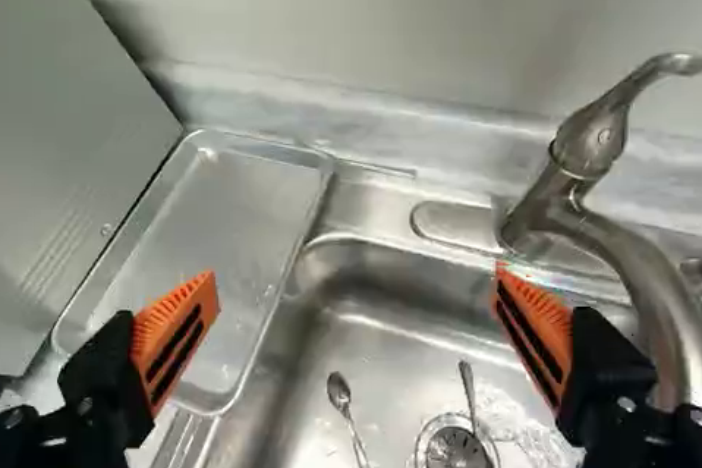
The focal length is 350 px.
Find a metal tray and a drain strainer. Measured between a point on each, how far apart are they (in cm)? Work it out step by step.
Metal tray: pixel (229, 206), depth ≈ 47.9 cm
Drain strainer: pixel (457, 465), depth ≈ 48.4 cm
Gap across the image ≈ 48.2 cm
Depth gap = 48.4 - 47.9 = 0.5 cm
Distance = √(gap across the image² + depth gap²) = √(48.2² + 0.5²) = 48.2 cm
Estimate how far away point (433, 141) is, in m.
0.443
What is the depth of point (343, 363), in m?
0.553
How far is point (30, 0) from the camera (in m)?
0.303
